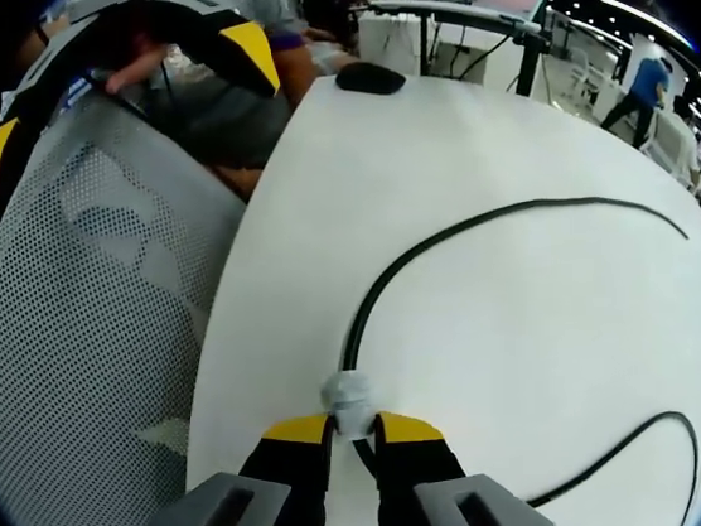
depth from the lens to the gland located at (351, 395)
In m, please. 0.108 m
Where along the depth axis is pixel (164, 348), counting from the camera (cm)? 15.4 cm
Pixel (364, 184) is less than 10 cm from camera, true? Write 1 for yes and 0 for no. 0
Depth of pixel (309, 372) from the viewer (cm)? 13.4 cm
